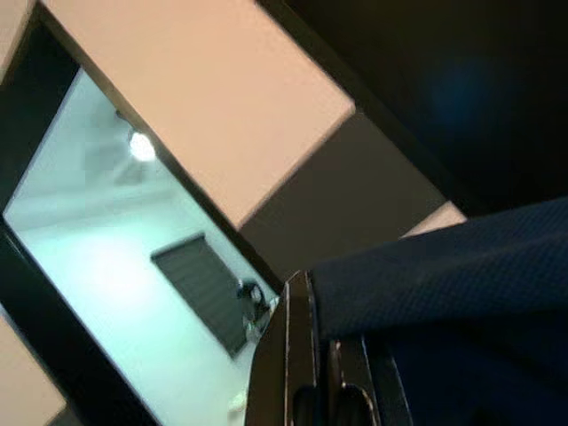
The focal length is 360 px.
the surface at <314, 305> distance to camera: 7.7 cm.
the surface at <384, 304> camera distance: 7.1 cm.
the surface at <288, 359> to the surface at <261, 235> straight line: 67.1 cm.
